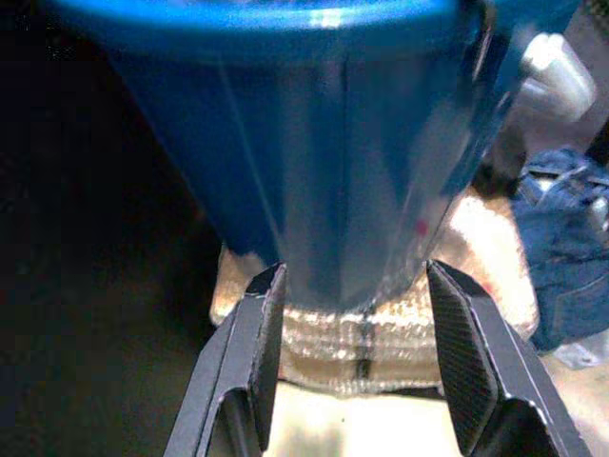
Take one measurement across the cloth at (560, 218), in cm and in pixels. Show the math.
Physical size ≈ 31.1 cm
Opposite edges: (560, 149), (560, 344)
Size in the image = 344 - 149 = 195 px
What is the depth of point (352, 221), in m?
0.263
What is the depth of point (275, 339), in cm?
9.4
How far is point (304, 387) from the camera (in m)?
0.620
